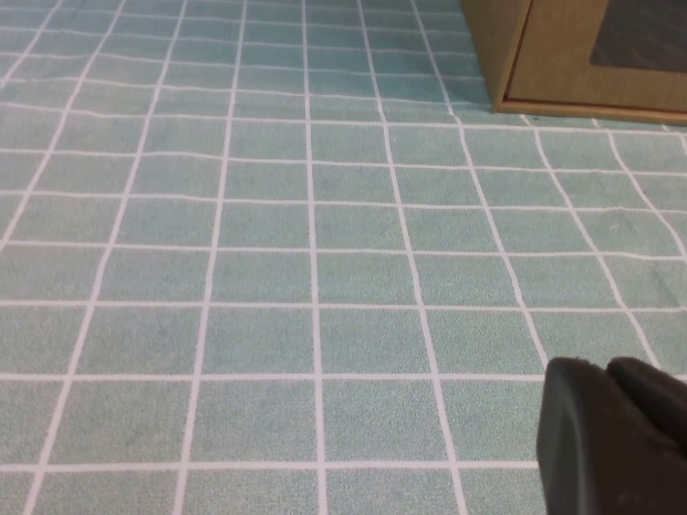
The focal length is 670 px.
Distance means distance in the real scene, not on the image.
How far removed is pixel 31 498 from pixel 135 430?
0.025 m

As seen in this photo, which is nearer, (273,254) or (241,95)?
(273,254)

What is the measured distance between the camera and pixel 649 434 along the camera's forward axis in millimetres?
89

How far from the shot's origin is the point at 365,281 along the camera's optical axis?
19.8 centimetres

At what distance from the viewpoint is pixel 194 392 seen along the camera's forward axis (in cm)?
16.3

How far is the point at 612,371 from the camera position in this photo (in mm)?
110

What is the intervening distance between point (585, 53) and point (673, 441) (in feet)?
0.707

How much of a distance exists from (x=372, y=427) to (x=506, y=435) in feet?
0.105

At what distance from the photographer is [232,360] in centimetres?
17.2

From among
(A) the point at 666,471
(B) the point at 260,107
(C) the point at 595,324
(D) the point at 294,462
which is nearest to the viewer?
(A) the point at 666,471

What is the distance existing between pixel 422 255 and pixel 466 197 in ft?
0.124

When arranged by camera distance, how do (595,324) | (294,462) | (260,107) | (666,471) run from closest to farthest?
(666,471), (294,462), (595,324), (260,107)

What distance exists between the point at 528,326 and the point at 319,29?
0.683 feet

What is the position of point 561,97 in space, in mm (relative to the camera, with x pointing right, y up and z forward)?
(90, 66, 280)

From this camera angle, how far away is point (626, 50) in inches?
10.58

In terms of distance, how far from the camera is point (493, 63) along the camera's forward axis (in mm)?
289

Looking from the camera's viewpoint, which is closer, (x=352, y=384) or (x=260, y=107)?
(x=352, y=384)

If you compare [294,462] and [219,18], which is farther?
[219,18]

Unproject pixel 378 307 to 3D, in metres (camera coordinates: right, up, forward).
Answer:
(0.010, -0.014, 0.190)

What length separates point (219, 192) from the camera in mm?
227

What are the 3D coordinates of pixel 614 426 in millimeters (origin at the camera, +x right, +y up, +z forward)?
(36, -23, 91)

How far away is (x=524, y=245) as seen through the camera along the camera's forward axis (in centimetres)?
21.7

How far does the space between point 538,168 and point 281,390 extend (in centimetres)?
14.0
